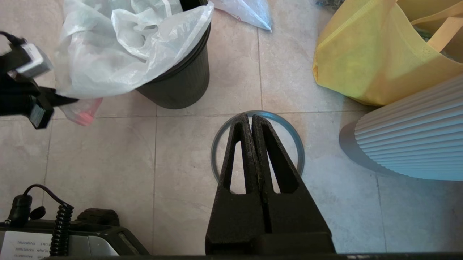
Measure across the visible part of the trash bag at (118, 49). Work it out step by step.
Actual size ~ 24.4 cm
Edge pixels: (56, 49), (192, 49)
Apparent size = 192 - 56 = 136 px
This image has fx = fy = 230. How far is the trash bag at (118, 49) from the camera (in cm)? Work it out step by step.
Distance from the camera = focal length * actual size / apparent size = 230 * 24.4 / 136 = 41.3 cm
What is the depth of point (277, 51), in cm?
68.1
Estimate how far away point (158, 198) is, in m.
0.615
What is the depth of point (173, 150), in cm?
64.0
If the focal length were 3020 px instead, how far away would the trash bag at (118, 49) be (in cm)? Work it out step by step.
Distance from the camera = focal length * actual size / apparent size = 3020 * 24.4 / 136 = 541.8 cm
